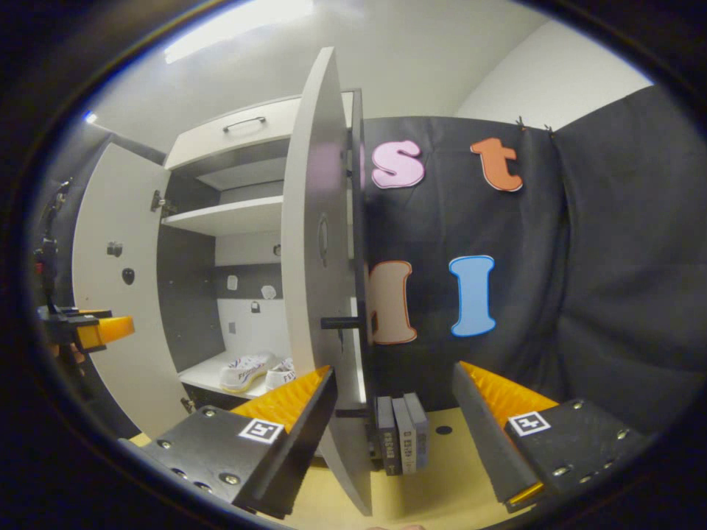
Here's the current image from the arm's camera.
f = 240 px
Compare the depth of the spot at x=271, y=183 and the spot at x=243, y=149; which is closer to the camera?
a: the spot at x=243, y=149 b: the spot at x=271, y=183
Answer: a
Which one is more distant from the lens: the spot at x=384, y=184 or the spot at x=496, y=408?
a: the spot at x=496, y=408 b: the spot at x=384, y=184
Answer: b
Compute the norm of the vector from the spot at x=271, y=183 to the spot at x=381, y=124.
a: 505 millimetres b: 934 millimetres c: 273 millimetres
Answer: a
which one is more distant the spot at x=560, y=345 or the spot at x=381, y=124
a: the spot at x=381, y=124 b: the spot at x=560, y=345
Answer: a
